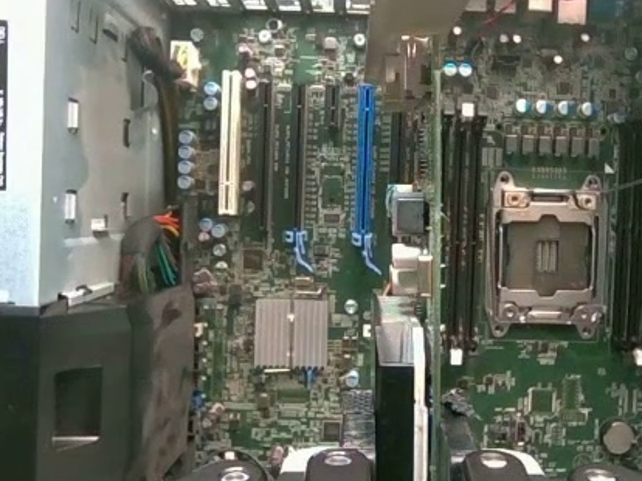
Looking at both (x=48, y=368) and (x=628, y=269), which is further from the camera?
(x=628, y=269)

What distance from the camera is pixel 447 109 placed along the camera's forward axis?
0.36 meters

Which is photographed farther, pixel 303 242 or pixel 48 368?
pixel 303 242

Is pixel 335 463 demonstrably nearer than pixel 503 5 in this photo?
Yes

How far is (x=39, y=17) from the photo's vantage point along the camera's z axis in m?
0.24

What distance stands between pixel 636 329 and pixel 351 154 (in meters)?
0.21

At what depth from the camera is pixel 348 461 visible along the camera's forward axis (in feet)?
0.36

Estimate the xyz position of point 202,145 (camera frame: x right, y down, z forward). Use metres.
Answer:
(-0.072, -0.059, 0.381)

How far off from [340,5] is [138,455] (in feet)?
0.86

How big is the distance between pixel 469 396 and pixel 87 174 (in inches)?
10.02

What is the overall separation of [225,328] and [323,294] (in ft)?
0.21

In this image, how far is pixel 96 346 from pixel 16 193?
6.9 cm

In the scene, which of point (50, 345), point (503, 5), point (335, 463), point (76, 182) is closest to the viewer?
point (335, 463)

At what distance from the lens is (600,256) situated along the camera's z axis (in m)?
0.37

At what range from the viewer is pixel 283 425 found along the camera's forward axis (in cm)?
38.8

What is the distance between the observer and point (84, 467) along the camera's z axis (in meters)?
0.26

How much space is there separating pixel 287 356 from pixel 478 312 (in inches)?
4.77

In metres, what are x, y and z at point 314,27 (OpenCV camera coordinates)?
(-0.004, -0.132, 0.374)

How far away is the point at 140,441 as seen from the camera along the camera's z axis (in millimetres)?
290

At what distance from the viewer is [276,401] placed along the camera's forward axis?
1.269 ft

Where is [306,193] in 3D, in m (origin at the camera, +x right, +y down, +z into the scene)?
(-0.008, -0.029, 0.380)

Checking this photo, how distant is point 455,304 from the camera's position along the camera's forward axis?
374mm

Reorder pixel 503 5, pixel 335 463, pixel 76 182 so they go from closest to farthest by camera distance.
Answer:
pixel 335 463, pixel 76 182, pixel 503 5
